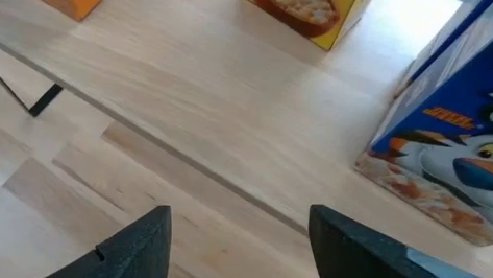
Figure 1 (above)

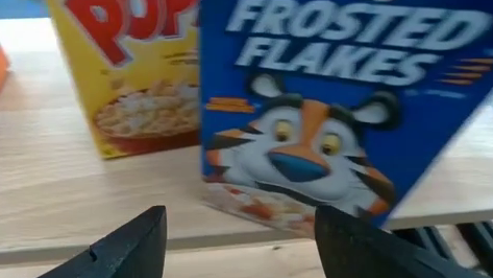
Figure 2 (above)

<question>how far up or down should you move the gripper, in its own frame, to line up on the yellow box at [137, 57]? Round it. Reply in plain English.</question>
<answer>The end-effector-frame vertical offset from the gripper line to the yellow box at [137, 57] comes out to 2 in up.</answer>
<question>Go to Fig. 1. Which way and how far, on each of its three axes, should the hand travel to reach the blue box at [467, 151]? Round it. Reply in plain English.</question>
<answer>In the tool frame, the blue box at [467, 151] is offset from the fingertips by 3 in to the right, 1 in up and 1 in forward.</answer>
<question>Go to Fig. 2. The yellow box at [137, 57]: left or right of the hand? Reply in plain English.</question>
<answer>The yellow box at [137, 57] lies to the gripper's left.</answer>
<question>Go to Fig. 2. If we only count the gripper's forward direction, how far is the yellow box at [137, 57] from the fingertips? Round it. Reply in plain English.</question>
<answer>The gripper's remaining advance to be level with the yellow box at [137, 57] is 2 in.</answer>
